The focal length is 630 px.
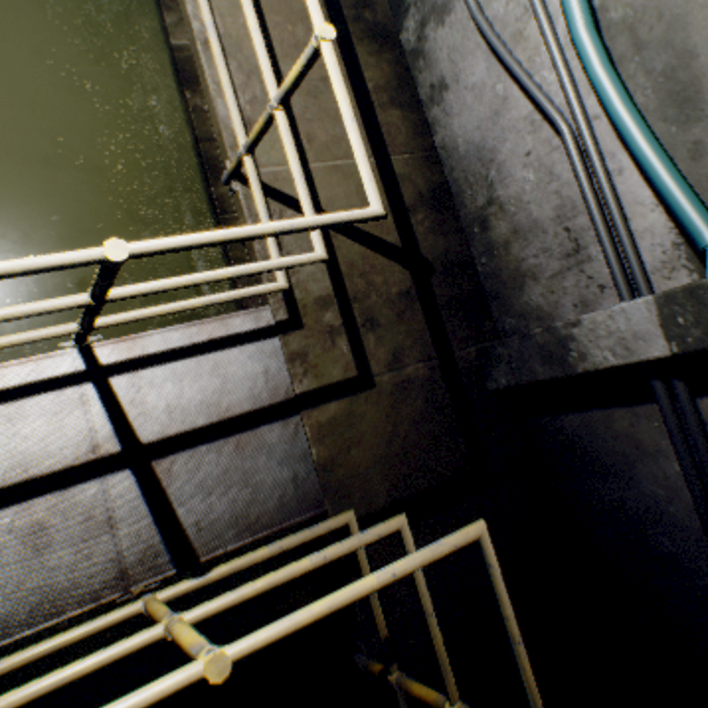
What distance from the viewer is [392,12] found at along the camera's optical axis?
396 centimetres

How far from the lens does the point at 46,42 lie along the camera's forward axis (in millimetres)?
3920

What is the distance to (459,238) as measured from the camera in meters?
3.89

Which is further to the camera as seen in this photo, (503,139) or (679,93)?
(503,139)

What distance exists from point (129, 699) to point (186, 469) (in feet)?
4.59

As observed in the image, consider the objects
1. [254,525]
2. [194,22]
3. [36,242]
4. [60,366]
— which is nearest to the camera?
[60,366]

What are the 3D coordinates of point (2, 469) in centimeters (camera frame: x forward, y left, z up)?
(265, 141, -44)

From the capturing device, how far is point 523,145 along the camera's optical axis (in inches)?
130

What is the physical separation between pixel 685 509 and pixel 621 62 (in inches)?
82.7

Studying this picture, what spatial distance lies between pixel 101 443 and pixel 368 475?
4.24 feet

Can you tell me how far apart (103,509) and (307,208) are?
1.53m

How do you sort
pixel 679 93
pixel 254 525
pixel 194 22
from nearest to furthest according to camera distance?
pixel 679 93 → pixel 254 525 → pixel 194 22

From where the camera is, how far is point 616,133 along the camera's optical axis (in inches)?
111

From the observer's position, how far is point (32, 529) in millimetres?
2669

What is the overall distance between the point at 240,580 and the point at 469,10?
11.5 ft

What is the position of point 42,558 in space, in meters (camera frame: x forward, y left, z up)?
(2.67, 1.24, -0.79)

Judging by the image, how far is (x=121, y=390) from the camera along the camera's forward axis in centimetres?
289

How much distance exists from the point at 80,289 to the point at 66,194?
24.0 inches

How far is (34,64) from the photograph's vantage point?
3870mm

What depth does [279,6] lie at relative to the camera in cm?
359

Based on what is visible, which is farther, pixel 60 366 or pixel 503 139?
pixel 503 139

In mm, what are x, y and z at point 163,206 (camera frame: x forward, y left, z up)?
(4097, 1255, 988)
